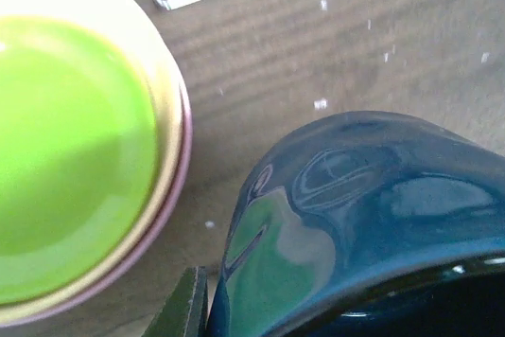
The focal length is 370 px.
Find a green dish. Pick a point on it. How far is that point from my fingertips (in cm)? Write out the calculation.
Where the fingertips would meet: at (222, 288), depth ≈ 9.5 cm
Green dish: at (37, 133), depth ≈ 20.1 cm
Ahead = object depth − fingertip depth = 20.1 − 9.5 = 10.6 cm
Right of the fingertips ≈ -10.1 cm
Down from the fingertips ≈ -4.6 cm
Distance = √(ahead² + right² + down²) = √(10.6² + (-10.1)² + (-4.6)²) = 15.3 cm
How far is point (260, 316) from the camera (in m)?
0.065
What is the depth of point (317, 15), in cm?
26.2
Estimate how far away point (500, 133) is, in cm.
24.3
